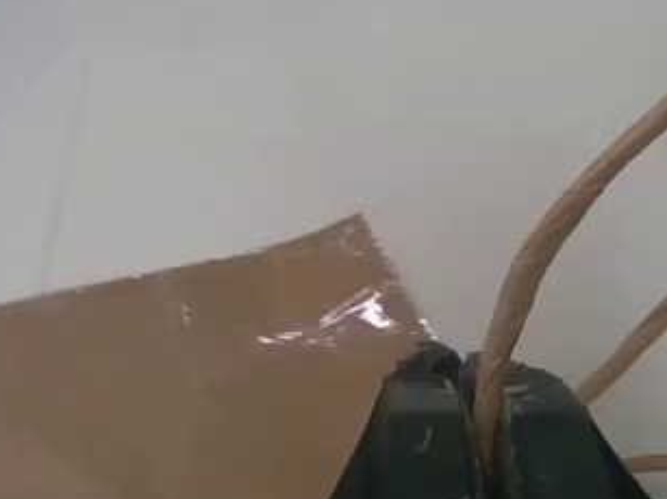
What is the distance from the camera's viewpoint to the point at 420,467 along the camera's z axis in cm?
6.9

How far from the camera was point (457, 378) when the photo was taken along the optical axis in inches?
3.20

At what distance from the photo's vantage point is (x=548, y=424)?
0.237 feet

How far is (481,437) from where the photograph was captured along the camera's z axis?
0.075 meters

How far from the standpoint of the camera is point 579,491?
65 millimetres

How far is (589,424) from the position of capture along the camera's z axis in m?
0.072

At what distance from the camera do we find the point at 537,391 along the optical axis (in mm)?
77

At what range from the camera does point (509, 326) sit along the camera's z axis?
8.7cm

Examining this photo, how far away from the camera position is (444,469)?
6.9cm
